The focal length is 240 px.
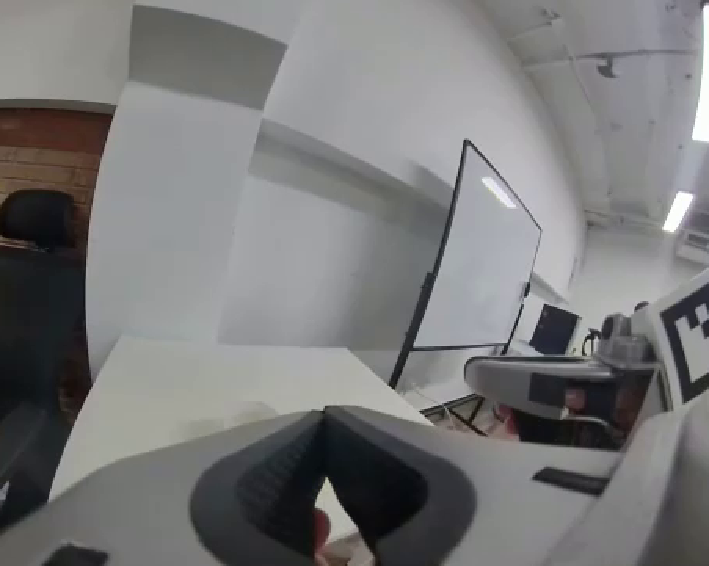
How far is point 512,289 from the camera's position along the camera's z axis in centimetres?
140.5

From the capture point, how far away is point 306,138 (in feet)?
2.29

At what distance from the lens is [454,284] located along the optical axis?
100.4cm

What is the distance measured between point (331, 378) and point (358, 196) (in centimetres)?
72.7

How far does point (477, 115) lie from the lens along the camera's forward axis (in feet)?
3.76

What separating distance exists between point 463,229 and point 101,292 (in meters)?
1.26

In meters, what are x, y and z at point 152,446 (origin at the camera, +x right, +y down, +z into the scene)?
(-0.306, 0.261, 0.238)

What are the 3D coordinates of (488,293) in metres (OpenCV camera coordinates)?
(0.716, 0.052, 1.221)

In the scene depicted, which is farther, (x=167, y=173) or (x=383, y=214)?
(x=383, y=214)

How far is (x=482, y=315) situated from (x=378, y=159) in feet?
3.13

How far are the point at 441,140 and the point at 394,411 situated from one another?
1116mm

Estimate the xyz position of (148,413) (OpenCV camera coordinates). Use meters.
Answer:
(-0.362, 0.238, 0.288)

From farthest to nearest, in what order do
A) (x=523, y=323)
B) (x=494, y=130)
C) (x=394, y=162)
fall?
(x=523, y=323) → (x=494, y=130) → (x=394, y=162)

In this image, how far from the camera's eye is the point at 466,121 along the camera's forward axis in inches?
43.19

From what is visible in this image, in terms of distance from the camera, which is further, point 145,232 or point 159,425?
point 145,232

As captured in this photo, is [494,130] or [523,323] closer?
[494,130]

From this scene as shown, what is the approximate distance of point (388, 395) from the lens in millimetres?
660

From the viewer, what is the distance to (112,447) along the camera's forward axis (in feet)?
0.63

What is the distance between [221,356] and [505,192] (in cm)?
142.4

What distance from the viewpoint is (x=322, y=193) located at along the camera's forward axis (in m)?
0.89

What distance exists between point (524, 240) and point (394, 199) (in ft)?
3.04

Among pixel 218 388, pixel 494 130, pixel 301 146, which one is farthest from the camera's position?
pixel 494 130

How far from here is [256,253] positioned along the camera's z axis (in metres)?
0.81
